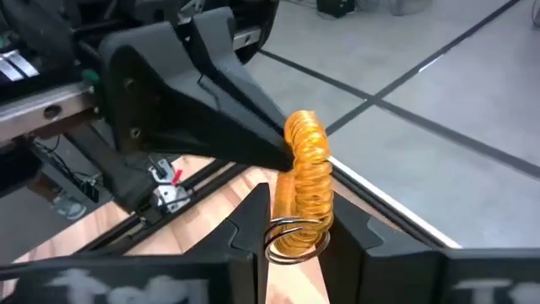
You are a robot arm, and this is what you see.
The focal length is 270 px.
| depth to pixel x=294, y=117 (inches) | 4.3 |
| range to pixel x=445, y=32 (inches) | 98.3 |
| point-to-point distance pixel x=445, y=32–pixel x=97, y=70 (inches) | 122.6 |
| pixel x=380, y=105 camera range (inches) | 80.6 |
| camera depth of pixel x=100, y=53 (inches) | 3.8 |
| camera range to pixel x=97, y=70 (inches) | 4.1 |
